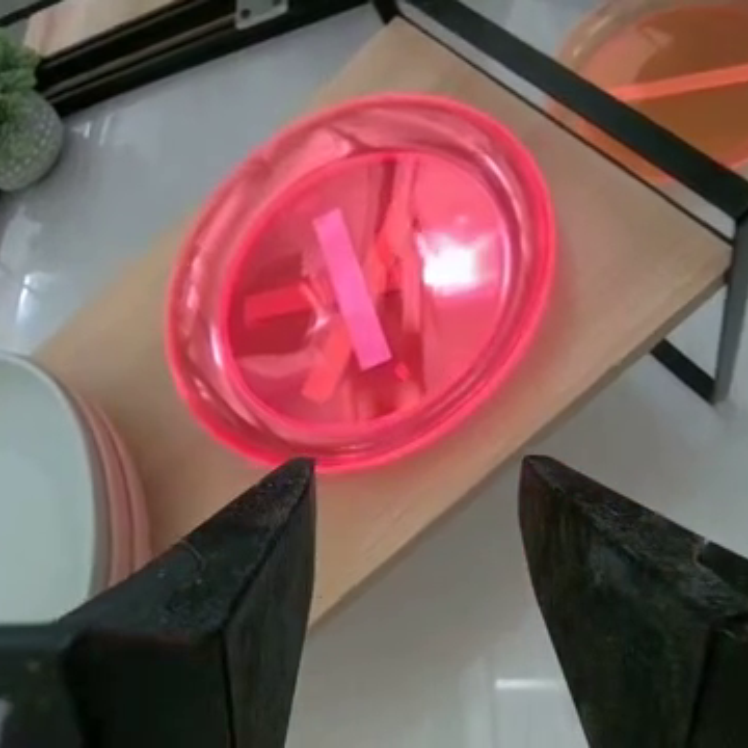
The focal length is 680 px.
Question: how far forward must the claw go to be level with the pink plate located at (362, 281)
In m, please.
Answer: 0.166 m

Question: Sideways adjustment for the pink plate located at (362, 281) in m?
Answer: left 0.010 m

